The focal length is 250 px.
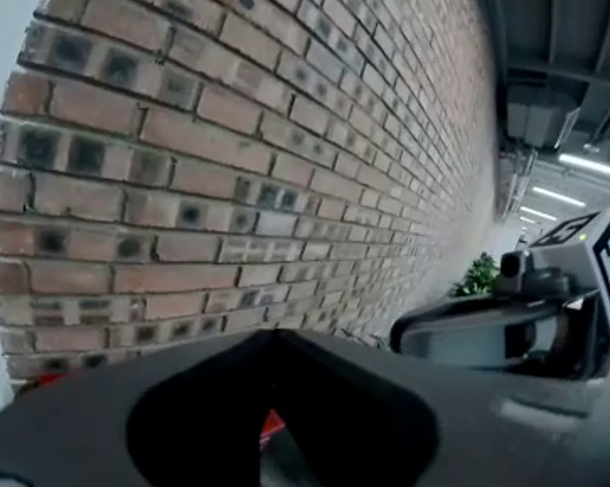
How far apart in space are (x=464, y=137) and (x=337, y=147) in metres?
1.387

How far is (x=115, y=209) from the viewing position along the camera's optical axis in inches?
11.56

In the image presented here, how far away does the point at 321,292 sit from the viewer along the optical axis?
799mm

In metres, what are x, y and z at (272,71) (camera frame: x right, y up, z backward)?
(-0.052, 0.297, -0.377)

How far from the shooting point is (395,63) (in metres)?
0.627

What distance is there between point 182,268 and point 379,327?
4.535 feet

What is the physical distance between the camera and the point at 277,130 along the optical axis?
43.8 centimetres

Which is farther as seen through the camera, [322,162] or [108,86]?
[322,162]

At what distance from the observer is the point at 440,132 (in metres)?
1.093

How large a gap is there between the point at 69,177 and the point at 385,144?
0.777 meters

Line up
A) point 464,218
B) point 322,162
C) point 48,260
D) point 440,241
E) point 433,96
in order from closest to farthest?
1. point 48,260
2. point 322,162
3. point 433,96
4. point 440,241
5. point 464,218

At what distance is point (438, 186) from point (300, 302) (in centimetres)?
108.0

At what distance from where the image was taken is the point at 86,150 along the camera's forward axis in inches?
9.30

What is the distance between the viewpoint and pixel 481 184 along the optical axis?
2772mm

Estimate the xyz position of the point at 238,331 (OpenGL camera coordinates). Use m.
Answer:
(-0.156, -0.214, -0.590)

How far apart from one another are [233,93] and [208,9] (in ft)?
0.444

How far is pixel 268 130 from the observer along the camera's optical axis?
424 millimetres

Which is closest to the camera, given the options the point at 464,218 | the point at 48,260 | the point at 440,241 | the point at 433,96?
the point at 48,260

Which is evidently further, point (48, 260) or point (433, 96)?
point (433, 96)

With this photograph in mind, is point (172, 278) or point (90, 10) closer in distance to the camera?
point (90, 10)

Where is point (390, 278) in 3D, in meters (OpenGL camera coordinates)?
(0.425, -0.180, -1.264)

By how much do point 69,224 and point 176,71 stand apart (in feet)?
0.842

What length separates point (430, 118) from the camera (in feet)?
3.099
